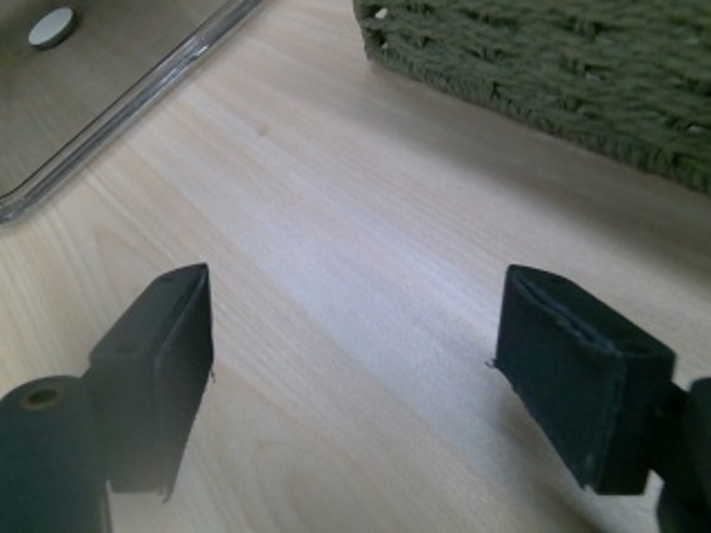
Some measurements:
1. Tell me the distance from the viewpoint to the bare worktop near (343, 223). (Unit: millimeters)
164 mm
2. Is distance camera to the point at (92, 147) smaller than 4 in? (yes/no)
no
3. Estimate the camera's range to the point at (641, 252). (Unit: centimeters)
13.2 cm
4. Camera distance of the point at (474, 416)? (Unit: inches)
4.8 in
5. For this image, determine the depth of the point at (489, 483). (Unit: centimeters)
11.5 cm
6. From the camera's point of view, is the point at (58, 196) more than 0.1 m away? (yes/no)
yes
